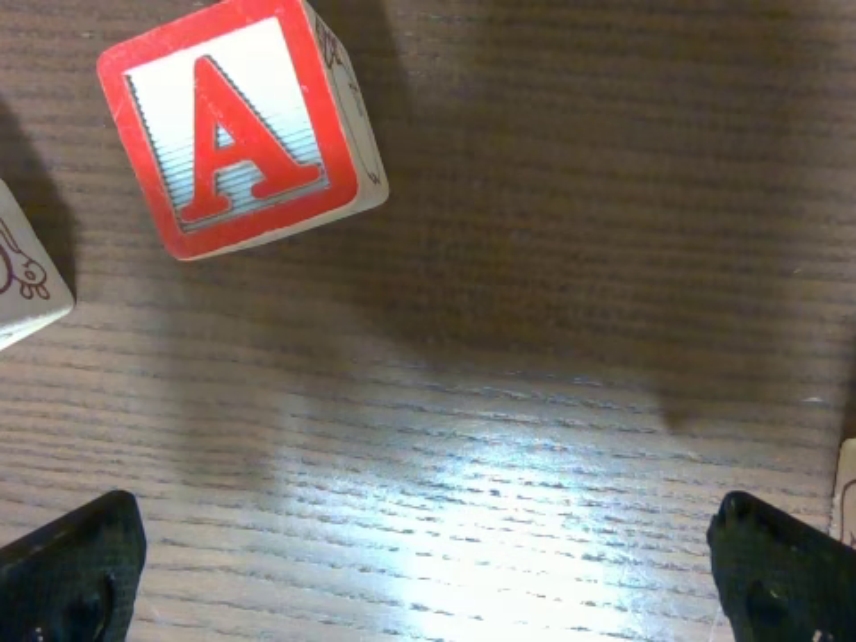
**Distance of the block @ (232, 91) from the gripper fingertips? I need it in cm. Round it. Answer in a sentence.**
The Euclidean distance from the gripper fingertips to the block @ (232, 91) is 7 cm.

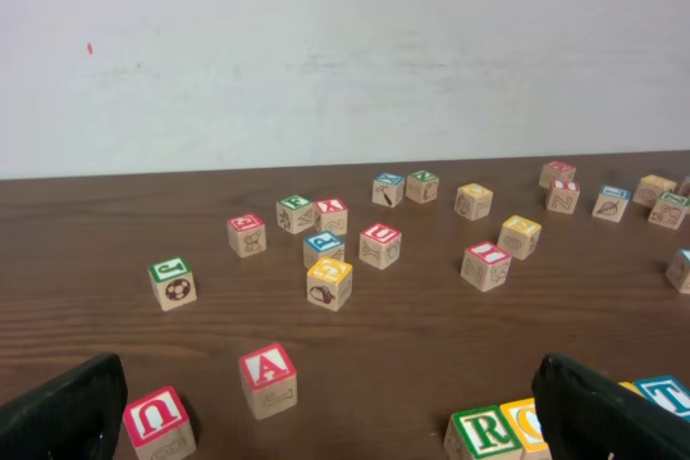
**Distance of the blue-lettered cube @ (663, 390) from the gripper fingertips? I need it in cm. Round it. Answer in a sentence.**
The Euclidean distance from the gripper fingertips to the blue-lettered cube @ (663, 390) is 27 cm.

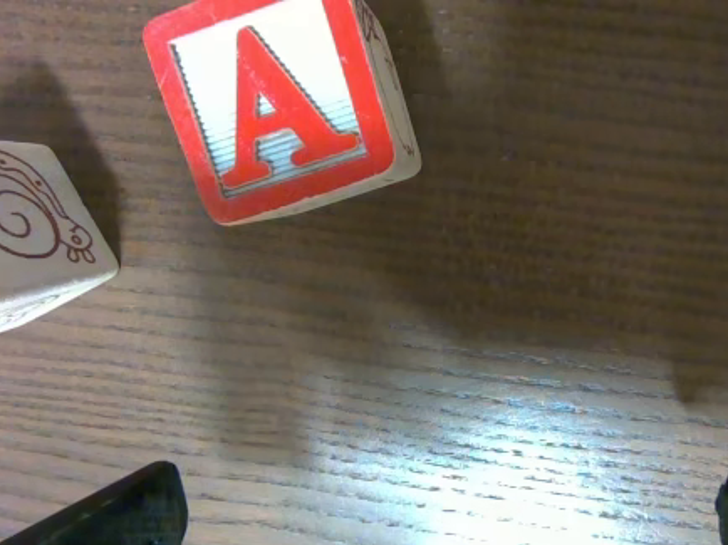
**Distance of the snail block @ (9, 252) from the gripper fingertips? I need it in cm. Round it. Answer in a sentence.**
The Euclidean distance from the gripper fingertips to the snail block @ (9, 252) is 8 cm.

